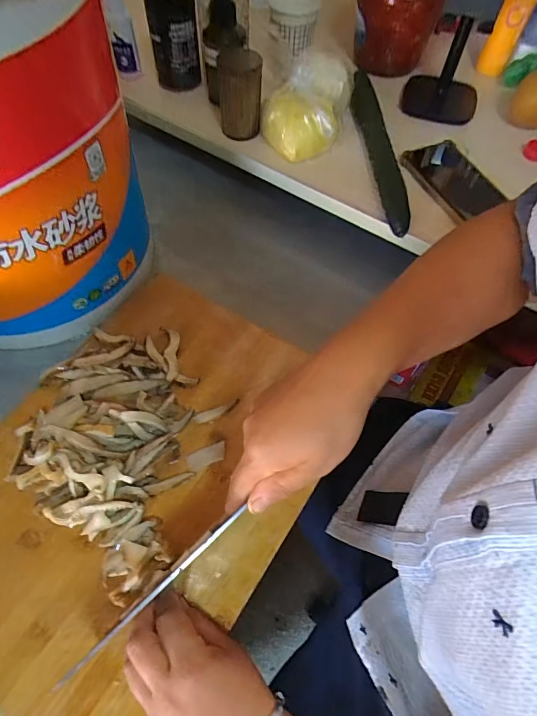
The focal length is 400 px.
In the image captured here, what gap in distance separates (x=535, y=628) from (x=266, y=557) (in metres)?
0.22

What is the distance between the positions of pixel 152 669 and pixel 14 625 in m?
0.14

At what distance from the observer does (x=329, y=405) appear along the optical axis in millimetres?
245

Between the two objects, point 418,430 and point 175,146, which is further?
point 175,146

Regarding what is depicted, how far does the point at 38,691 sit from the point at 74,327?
34.2 cm

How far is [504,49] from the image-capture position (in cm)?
66.1

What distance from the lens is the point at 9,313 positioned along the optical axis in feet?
1.33

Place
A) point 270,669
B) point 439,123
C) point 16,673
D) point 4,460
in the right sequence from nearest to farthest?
point 16,673, point 4,460, point 439,123, point 270,669

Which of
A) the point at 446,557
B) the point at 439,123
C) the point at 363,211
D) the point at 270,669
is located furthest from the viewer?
the point at 270,669

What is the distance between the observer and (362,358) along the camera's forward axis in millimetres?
256

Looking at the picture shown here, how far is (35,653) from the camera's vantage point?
0.946 feet

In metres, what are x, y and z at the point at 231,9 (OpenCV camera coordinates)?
(-0.047, -0.438, 0.567)

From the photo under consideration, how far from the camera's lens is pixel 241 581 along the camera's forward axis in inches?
12.60

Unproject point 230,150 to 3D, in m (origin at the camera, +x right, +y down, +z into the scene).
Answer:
(-0.052, -0.273, 0.576)

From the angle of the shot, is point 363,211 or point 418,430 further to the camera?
point 363,211

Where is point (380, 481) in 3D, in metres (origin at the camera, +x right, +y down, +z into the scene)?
(0.111, 0.126, 0.390)

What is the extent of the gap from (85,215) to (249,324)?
0.19 metres

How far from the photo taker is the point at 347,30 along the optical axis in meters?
0.76

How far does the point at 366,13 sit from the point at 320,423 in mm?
655

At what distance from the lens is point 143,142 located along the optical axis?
2.184 ft

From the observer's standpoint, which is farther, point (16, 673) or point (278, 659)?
point (278, 659)

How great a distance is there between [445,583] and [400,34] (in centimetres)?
74.5

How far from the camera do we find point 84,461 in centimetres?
34.9
